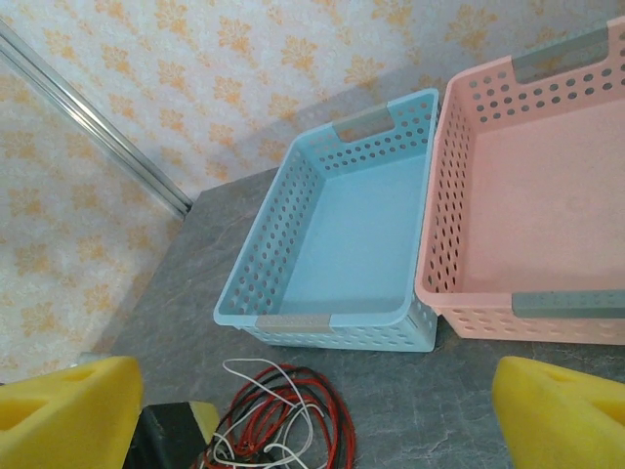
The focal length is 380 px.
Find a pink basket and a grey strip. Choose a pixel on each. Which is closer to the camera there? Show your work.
Pink basket: pixel (521, 254), depth: about 33.6 cm
Grey strip: pixel (602, 303), depth: about 20.6 cm
Compare the depths: 20.6 < 33.6
Closer to the camera: grey strip
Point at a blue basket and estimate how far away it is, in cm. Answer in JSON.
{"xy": [322, 277], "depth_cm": 45.2}
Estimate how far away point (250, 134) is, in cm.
66.3
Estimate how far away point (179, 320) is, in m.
0.558
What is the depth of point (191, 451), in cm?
28.5
